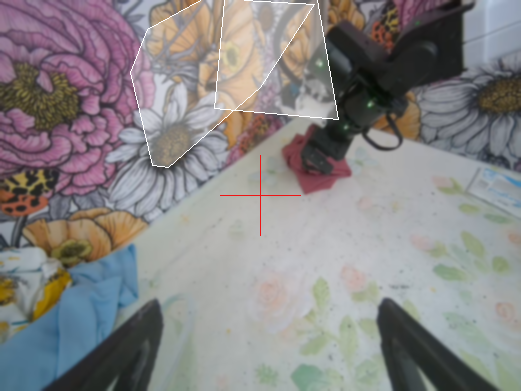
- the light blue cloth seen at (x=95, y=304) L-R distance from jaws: 29.1 cm to the left
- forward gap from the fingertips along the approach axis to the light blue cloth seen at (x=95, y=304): 19.0 cm
